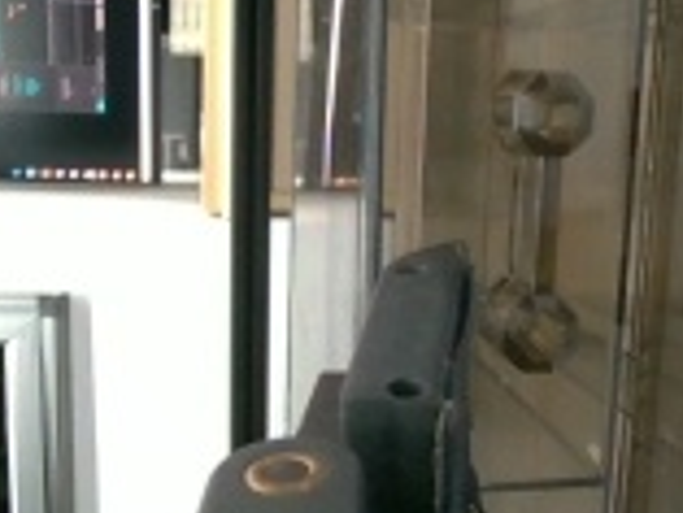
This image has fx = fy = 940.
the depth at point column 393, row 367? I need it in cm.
~7.7 centimeters

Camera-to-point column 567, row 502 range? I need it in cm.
~10.4 centimeters

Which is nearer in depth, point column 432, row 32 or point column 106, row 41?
Point column 432, row 32

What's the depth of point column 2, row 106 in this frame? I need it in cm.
~164.1 centimeters

